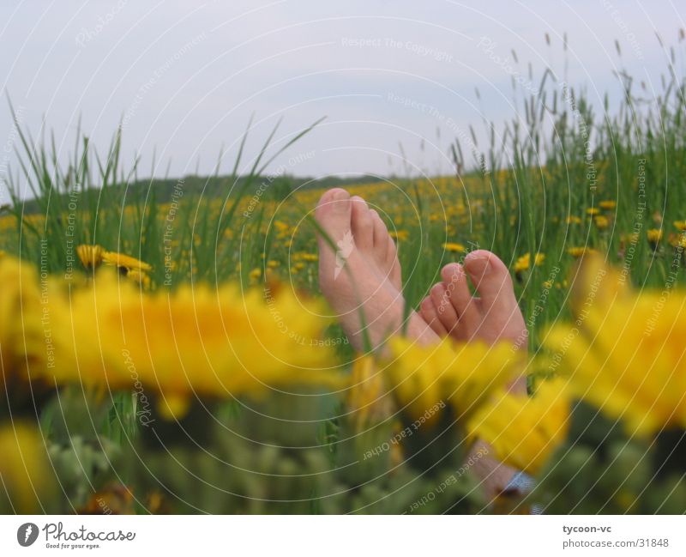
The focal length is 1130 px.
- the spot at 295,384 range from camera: 18 cm
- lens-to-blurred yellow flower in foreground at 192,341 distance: 18 cm
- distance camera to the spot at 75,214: 26 cm
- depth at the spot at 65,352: 18 cm
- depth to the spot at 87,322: 18 cm
